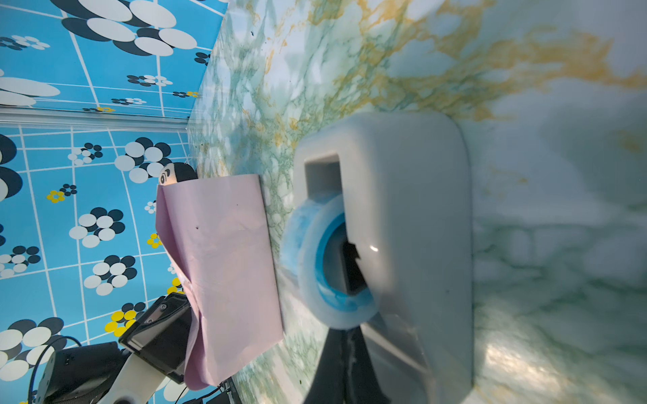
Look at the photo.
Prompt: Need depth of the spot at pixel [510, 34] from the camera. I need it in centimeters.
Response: 7.4 cm.

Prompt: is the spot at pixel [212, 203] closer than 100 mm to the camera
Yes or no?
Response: No.

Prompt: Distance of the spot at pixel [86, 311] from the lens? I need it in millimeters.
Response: 668 mm.

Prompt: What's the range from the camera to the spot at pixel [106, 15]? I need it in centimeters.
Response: 34.0 cm.

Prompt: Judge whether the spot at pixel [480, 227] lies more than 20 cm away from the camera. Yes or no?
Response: No.

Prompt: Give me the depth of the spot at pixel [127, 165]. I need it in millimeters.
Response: 708 mm.

